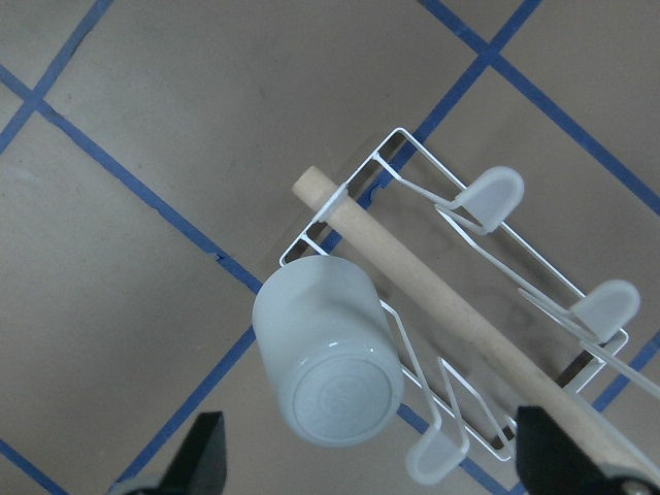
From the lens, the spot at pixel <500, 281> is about 355 mm away.
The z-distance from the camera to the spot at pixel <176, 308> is 370 mm.
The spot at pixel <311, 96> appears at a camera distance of 349 mm.
